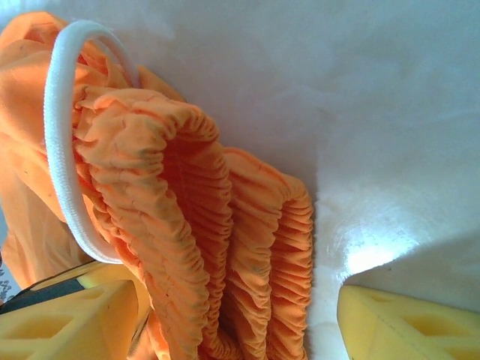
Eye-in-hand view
Q: If you start at the white drawstring located at (56, 150) and move toward the gathered waistband located at (226, 248) in the picture, do you go down or up?
A: down
Q: To get to the gathered waistband located at (226, 248) in this view, which way must the white drawstring located at (56, 150) slide, left or right?
A: right
